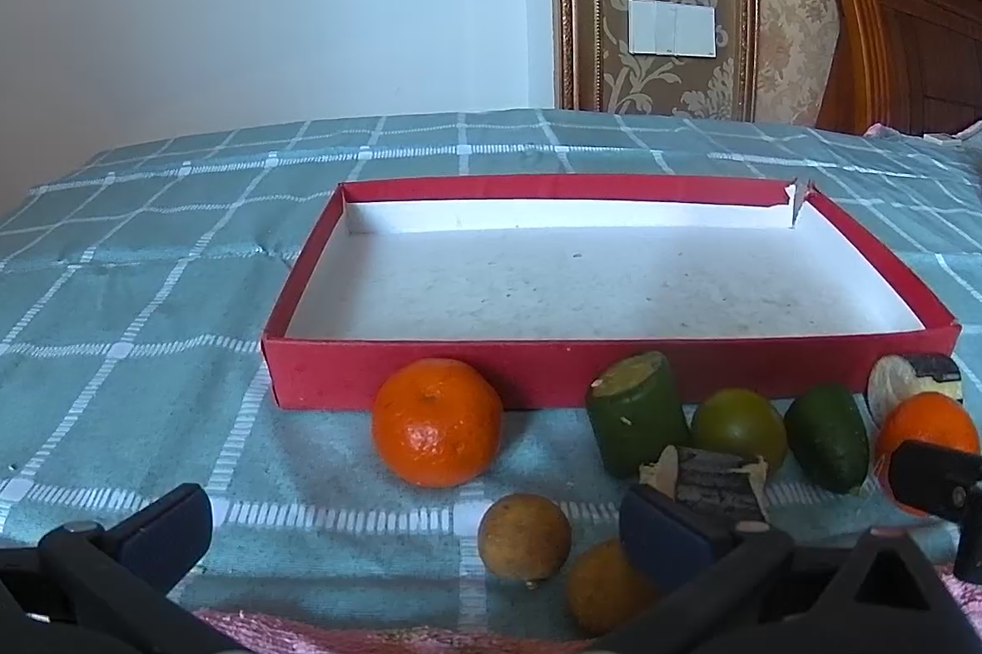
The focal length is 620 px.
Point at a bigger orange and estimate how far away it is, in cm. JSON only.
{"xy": [435, 414], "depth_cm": 19.4}
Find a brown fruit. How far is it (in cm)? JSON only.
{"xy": [523, 531], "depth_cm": 16.8}
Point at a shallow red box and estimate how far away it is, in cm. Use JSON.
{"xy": [533, 279], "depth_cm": 32.6}
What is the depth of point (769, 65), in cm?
97.6
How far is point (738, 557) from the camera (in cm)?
8.3
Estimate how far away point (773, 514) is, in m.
0.182
